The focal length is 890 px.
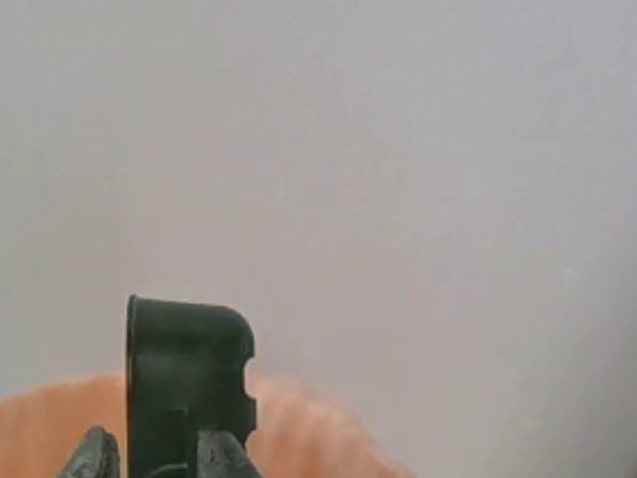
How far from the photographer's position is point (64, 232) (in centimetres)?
51.3

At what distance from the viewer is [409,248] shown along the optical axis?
1.759 ft

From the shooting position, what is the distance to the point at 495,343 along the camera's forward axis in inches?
22.87

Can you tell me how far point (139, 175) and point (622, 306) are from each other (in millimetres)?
304

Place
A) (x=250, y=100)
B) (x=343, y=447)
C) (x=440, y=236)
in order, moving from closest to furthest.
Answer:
(x=343, y=447) → (x=250, y=100) → (x=440, y=236)

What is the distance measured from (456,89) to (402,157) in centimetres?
4.6

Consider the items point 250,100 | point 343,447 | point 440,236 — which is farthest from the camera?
point 440,236

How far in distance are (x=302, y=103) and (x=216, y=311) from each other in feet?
0.98

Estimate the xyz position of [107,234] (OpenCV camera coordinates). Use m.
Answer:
(-0.124, -0.003, 0.515)

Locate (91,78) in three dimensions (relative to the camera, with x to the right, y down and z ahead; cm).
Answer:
(-11.9, -8.4, 46.2)

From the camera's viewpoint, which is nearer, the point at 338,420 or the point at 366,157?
the point at 338,420

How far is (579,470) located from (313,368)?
8.52 inches

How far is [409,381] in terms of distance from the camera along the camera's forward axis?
0.60 m

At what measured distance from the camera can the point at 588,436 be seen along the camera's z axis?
0.63 m

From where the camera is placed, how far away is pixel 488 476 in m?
0.65

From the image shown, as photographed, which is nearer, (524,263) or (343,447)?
(343,447)

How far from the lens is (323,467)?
1.220ft

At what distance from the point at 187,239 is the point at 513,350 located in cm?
22.2

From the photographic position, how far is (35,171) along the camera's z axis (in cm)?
48.8

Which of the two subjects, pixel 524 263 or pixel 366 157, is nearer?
pixel 366 157

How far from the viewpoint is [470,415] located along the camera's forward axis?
61.6 cm

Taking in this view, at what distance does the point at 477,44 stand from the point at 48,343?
313mm

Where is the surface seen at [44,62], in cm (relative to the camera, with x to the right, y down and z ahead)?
(-14.2, -9.1, 45.4)
